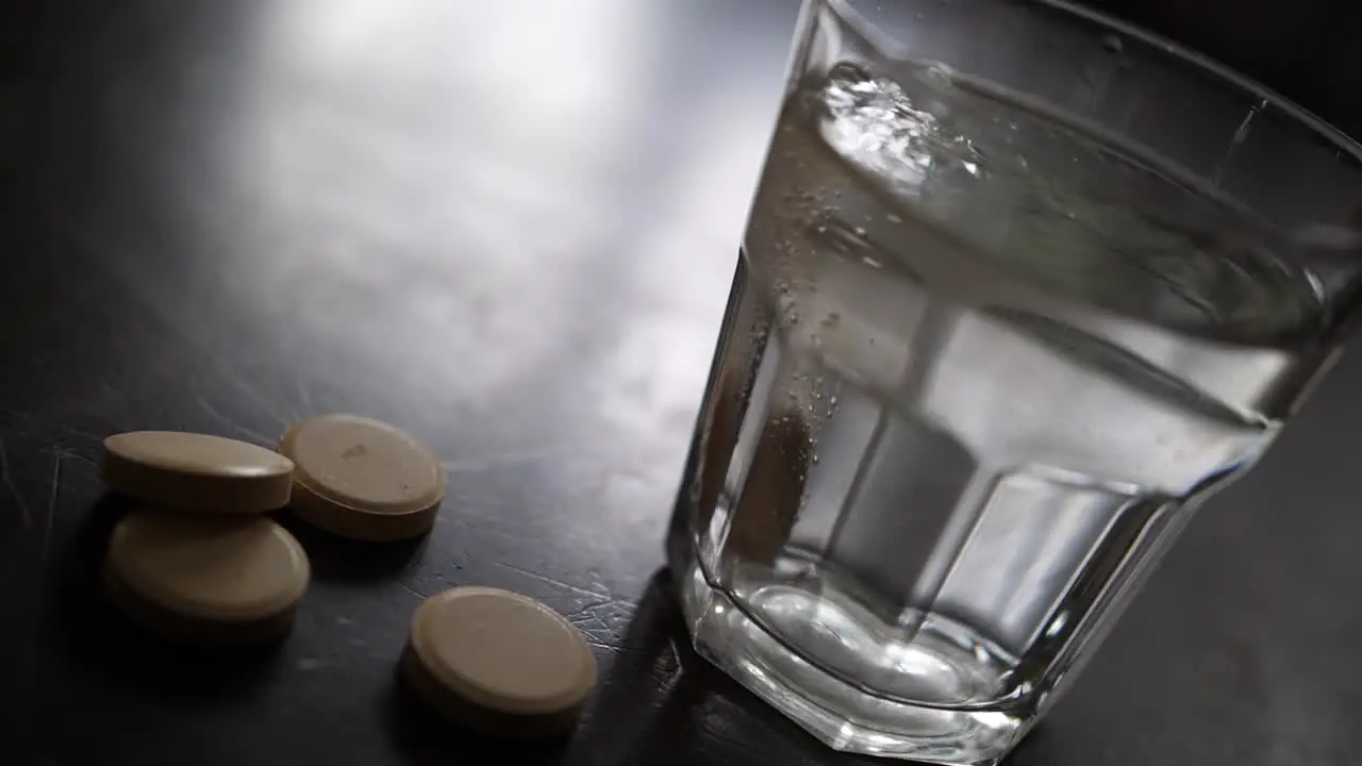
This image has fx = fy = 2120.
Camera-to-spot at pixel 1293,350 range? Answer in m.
0.269 m

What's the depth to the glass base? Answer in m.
0.284 m

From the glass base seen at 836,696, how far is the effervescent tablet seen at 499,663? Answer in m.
0.047 m

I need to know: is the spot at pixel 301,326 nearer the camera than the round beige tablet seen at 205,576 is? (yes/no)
no

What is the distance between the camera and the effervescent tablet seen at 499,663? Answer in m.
0.270 m

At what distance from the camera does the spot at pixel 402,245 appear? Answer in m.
0.379 m

